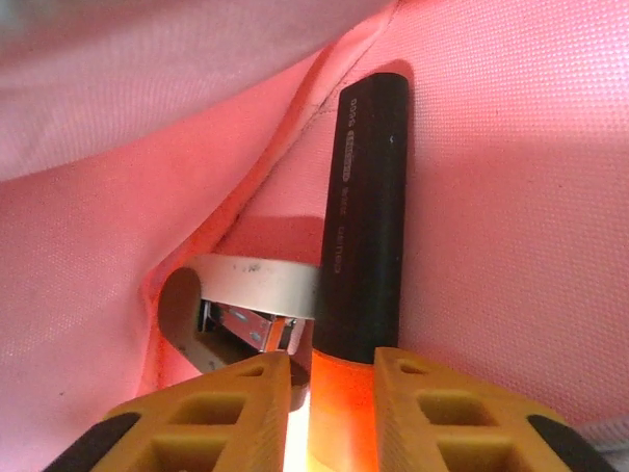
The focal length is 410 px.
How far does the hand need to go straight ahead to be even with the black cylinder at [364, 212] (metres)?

0.01 meters.

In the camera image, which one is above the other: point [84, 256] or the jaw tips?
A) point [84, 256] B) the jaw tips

A)

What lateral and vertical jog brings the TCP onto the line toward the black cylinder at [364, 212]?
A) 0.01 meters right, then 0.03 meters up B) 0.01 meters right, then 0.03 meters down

A)

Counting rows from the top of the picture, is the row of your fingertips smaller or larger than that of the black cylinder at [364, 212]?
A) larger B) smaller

A)

